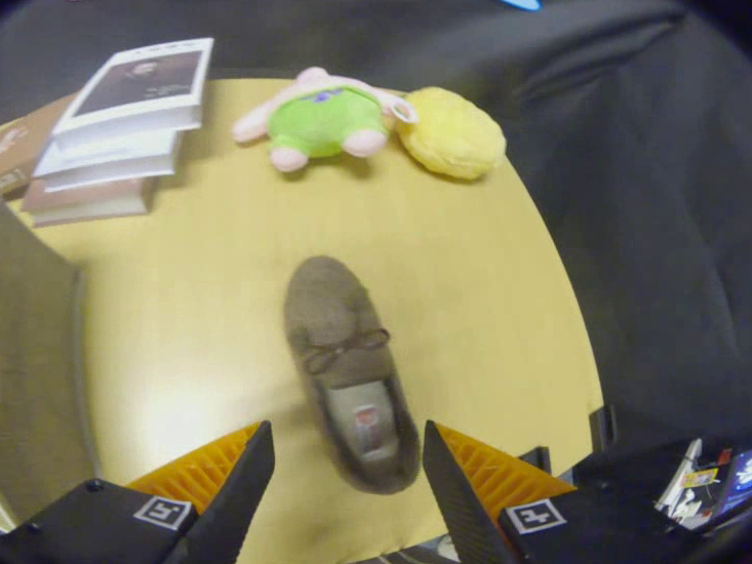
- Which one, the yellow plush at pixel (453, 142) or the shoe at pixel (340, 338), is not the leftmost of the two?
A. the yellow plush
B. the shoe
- A
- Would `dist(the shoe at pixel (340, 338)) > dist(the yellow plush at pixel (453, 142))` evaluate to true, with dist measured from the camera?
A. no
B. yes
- A
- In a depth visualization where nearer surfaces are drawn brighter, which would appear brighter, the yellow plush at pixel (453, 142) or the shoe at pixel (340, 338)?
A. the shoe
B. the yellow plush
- A
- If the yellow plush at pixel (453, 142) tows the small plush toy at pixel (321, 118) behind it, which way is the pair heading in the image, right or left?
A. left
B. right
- B
